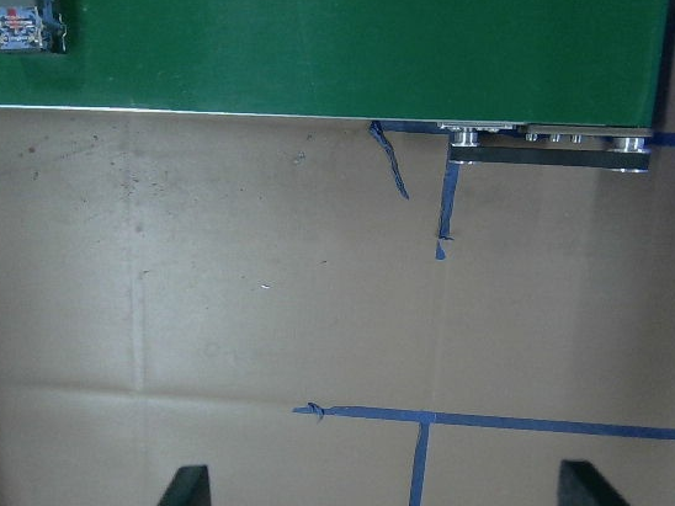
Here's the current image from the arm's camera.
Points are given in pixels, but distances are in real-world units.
Measure the straight-line distance from the spot at (593, 472) to the spot at (527, 366).
Answer:
approximately 0.349 meters
What's the distance from my viewpoint to the spot at (583, 408)?
Answer:
approximately 0.473 meters
How far does the spot at (527, 366) lie from the point of view of this shot?
Answer:
approximately 0.469 meters
I want to know how far the spot at (593, 472) is from the camera.
Answer:
approximately 0.135 meters
Looking at this photo, what's the depth of the spot at (295, 1)?
Answer:
approximately 0.355 meters
Tell me the distance from the camera to the spot at (497, 30).
Answer:
approximately 0.352 meters
Find the distance between the spot at (62, 99) and the camera.
Answer:
approximately 0.375 meters
I want to know how far the spot at (63, 392) is from the camera.
Answer:
approximately 0.495 meters
